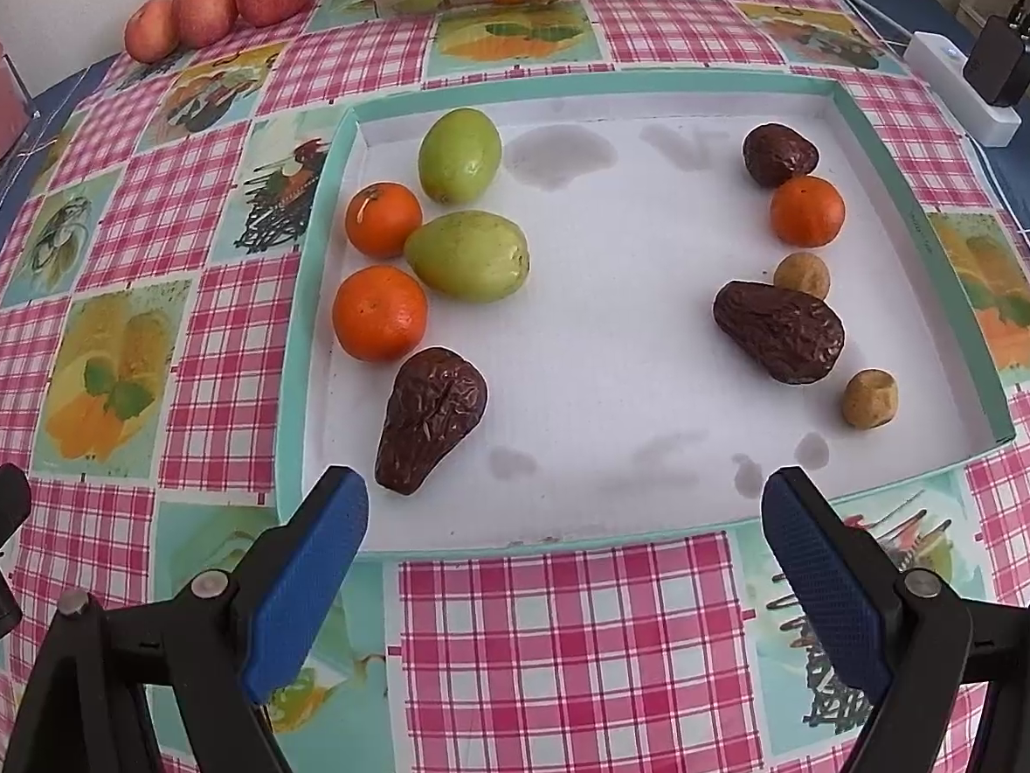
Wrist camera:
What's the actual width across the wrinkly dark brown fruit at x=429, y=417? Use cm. That'd be about 3.0 centimetres.
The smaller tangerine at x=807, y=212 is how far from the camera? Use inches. Around 8.7 inches.
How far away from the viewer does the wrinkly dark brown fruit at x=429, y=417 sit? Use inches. That's 7.0 inches.
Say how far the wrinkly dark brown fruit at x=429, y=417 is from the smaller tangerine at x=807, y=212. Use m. ~0.183 metres
